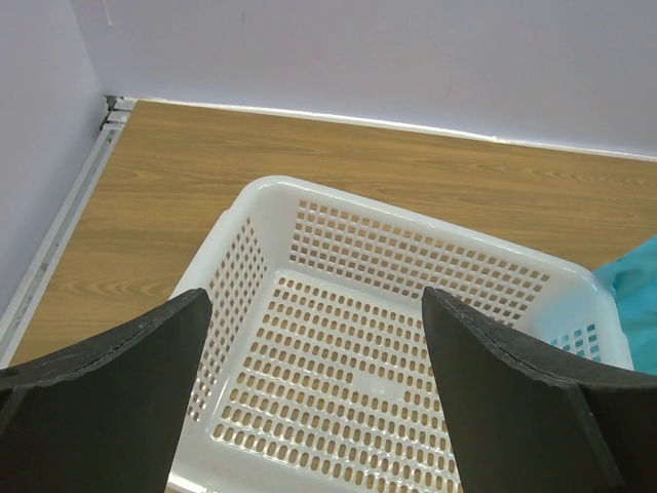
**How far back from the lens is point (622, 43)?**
21.7 inches

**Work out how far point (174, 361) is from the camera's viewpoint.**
4.6 inches

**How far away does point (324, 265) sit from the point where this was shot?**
16.8 inches

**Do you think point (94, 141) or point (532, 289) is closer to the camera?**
point (532, 289)

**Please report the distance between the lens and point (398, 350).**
16.0 inches

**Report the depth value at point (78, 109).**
21.0 inches

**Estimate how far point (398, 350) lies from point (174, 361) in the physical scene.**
12.5 inches

